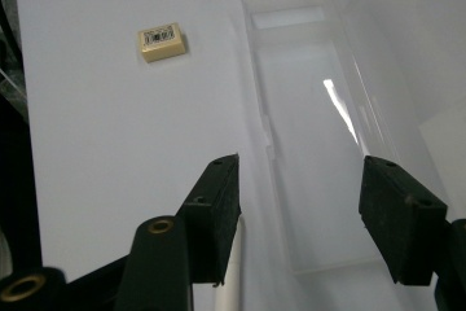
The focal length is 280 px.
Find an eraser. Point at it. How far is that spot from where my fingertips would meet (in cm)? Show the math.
Where the fingertips would meet: at (295, 171), depth ≈ 11.2 cm
Eraser: at (161, 42), depth ≈ 21.5 cm
Ahead = object depth - fingertip depth = 21.5 - 11.2 = 10.3 cm
Right of the fingertips ≈ -9.5 cm
Down from the fingertips ≈ -9.4 cm
Total distance = sqrt(ahead^2 + right^2 + down^2) = sqrt(10.3^2 + (-9.5)^2 + (-9.4)^2) = 16.9 cm
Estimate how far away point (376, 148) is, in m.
0.190
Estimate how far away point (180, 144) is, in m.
0.195
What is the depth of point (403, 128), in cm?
19.5
